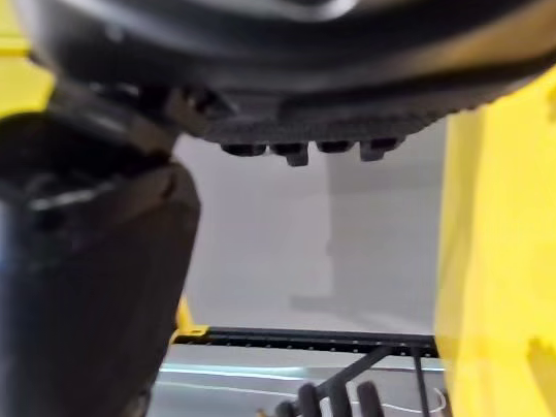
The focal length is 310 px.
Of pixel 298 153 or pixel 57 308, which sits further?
pixel 298 153

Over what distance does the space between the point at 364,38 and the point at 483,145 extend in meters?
0.239

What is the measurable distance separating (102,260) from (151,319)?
1.9cm

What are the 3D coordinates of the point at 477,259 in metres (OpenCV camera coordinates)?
(0.157, 0.041, 0.246)

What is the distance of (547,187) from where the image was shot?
0.171 m

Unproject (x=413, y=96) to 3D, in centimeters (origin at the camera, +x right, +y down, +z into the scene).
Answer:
(2.5, -2.1, 5.8)

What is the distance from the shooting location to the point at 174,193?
0.201 ft

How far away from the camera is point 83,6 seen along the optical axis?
49 mm

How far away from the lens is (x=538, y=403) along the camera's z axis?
15.6 cm

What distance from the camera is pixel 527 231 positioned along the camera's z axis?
0.612 feet

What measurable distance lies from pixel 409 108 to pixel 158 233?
0.054 m

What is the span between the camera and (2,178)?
38 millimetres

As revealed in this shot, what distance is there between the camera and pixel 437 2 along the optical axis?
0.047m

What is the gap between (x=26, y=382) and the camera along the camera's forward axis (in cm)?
4.4

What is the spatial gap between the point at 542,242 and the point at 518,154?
0.206 feet

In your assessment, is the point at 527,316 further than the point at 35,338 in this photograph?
Yes

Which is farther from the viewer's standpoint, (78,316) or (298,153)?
(298,153)

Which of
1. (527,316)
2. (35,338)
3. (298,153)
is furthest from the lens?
(527,316)

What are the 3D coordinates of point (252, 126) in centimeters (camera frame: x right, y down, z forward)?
(-0.6, -1.9, 7.3)

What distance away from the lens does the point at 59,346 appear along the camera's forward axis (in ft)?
0.145

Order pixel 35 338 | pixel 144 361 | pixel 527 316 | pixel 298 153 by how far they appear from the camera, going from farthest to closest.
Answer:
pixel 527 316, pixel 298 153, pixel 144 361, pixel 35 338

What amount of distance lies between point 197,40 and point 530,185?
21.3 cm
